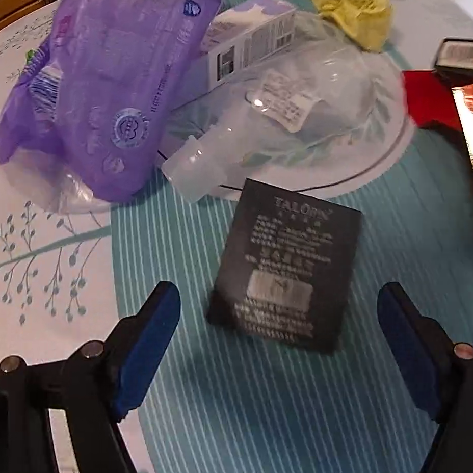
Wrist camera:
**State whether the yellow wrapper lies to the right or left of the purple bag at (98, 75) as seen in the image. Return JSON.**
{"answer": "right"}

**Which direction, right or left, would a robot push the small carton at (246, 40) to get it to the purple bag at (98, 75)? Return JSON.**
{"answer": "left"}

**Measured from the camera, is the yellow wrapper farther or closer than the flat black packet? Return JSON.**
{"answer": "farther"}

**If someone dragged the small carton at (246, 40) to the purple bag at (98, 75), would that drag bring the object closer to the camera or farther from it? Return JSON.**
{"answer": "closer"}

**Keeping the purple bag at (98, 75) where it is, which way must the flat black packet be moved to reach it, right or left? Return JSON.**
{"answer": "left"}

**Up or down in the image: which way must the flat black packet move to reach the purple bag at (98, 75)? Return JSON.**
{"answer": "up"}

